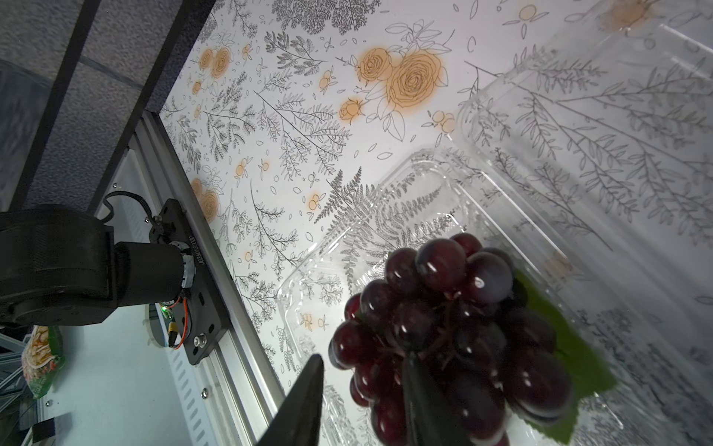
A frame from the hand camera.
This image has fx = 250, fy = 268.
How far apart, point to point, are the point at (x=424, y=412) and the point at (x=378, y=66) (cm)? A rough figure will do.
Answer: 22 cm
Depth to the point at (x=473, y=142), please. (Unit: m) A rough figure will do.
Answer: 0.16 m
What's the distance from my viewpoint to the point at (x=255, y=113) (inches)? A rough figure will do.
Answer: 11 in
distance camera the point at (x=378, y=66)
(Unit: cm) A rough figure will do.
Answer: 21 cm
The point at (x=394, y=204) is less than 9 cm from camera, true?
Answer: No
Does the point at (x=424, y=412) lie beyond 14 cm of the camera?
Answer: No
